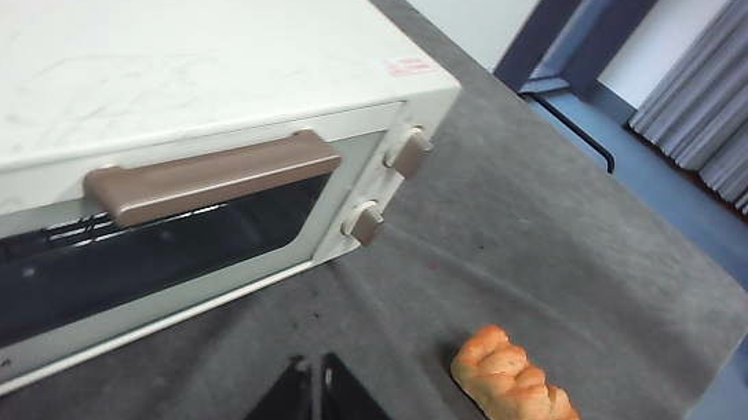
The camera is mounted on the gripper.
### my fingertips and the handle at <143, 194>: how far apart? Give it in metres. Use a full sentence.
The separation between the fingertips and the handle at <143, 194> measures 0.162 m.

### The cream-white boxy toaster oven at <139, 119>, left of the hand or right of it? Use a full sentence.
To grasp the cream-white boxy toaster oven at <139, 119>, the jaws have to slide left.

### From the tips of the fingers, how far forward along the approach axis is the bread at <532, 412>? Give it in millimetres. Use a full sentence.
For the fingertips to be even with the bread at <532, 412>, the arm must advance 286 mm.

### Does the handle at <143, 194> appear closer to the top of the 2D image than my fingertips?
Yes.

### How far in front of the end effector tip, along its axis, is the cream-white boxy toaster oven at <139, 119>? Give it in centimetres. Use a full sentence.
Projected onto the approach axis, the distance from the fingertips to the cream-white boxy toaster oven at <139, 119> comes to 16.9 cm.

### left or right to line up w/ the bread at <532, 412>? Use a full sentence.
The bread at <532, 412> lies to the gripper's right.

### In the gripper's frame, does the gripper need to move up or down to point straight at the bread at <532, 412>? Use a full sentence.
To aim directly at the bread at <532, 412>, the end effector must shift, in its own frame, down.

